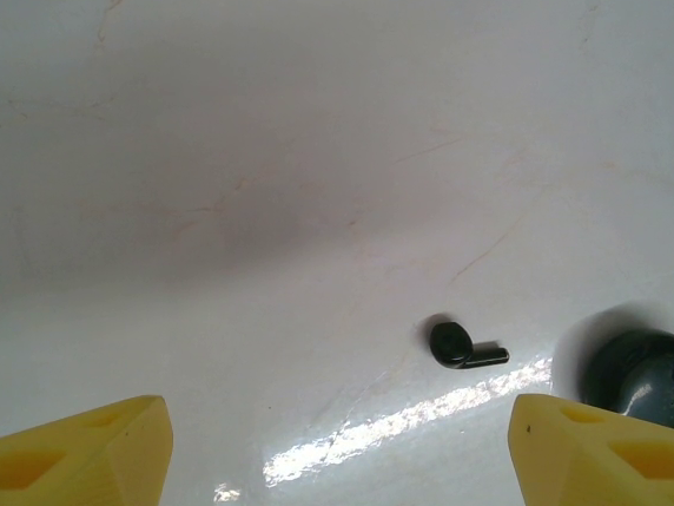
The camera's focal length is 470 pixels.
Work out how far the surface at (424, 210) is from the camera's viewpoint.
Answer:
17.1 cm
Distance from camera to the surface at (582, 491): does it exceed 10 cm?
Answer:
no
Distance, the surface at (202, 251) to the surface at (92, 50)?
Answer:
7.5 cm
What's the z-distance of the surface at (92, 50) from the camera?
Answer:
14.8 cm
What is the direct line distance between the surface at (173, 457) and the surface at (582, 491)?
Answer:
13.9 cm
I'd like the distance from the camera to the surface at (669, 66).
Answer:
18.4 cm
Estimate the true distance between the surface at (669, 66) and the surface at (198, 129).
Answer:
18.6 cm
What's the distance to the surface at (198, 129) from the camera position?
Answer:
15.6 cm
